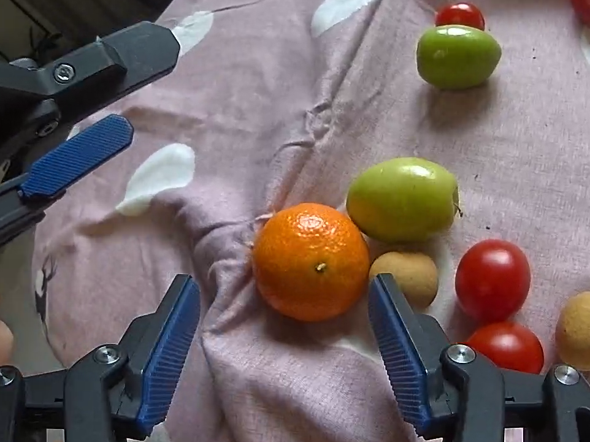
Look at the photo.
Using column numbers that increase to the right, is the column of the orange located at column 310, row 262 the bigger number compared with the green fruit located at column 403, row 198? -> no
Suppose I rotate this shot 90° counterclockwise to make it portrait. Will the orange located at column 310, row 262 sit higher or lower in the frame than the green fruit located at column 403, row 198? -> lower
